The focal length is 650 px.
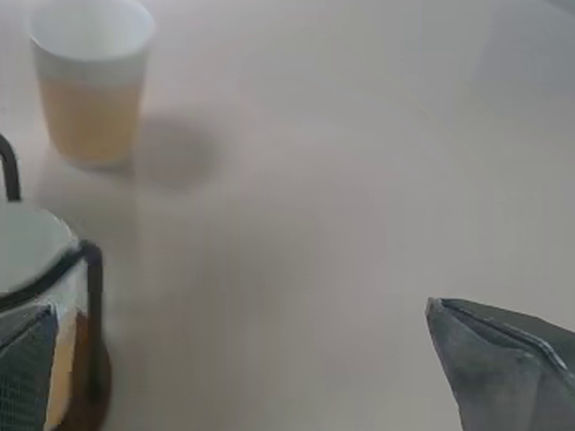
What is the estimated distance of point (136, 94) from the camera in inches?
15.13

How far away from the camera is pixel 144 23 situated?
0.377 meters

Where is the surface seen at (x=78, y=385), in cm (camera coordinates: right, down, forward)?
(-9.6, 7.9, 28.8)

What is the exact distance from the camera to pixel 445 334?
0.333ft

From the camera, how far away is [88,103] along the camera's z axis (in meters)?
0.366

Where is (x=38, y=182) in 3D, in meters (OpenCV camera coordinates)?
(-0.151, -0.020, 0.385)

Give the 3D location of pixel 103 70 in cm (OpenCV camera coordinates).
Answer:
(-10.0, -7.9, 35.3)

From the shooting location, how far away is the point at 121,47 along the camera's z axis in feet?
1.250

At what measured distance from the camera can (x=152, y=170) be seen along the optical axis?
16.42 inches

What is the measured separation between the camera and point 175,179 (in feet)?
1.370

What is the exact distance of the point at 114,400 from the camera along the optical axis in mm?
296

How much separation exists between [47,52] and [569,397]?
0.326 metres

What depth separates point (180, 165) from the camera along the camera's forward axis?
42.7 cm
